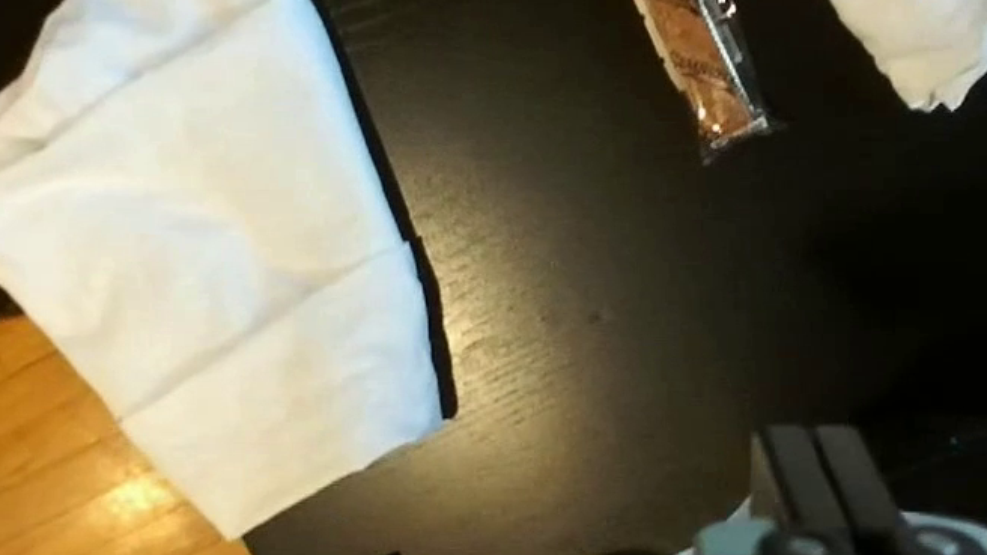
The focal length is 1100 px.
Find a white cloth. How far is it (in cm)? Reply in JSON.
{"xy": [161, 199], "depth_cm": 59.4}
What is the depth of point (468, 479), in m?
0.633
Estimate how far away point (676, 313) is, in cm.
60.2
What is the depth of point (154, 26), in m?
0.572
